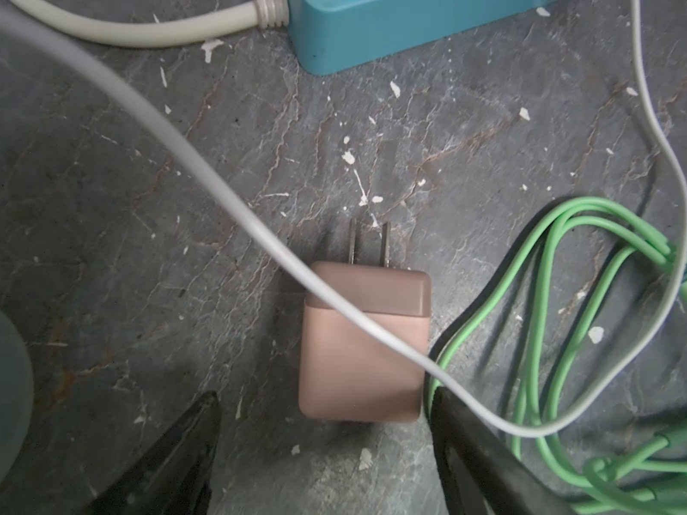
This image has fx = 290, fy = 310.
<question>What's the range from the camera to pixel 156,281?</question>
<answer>4.2 inches</answer>
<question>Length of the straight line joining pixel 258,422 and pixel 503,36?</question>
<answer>7.5 inches</answer>
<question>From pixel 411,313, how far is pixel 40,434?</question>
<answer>5.3 inches</answer>
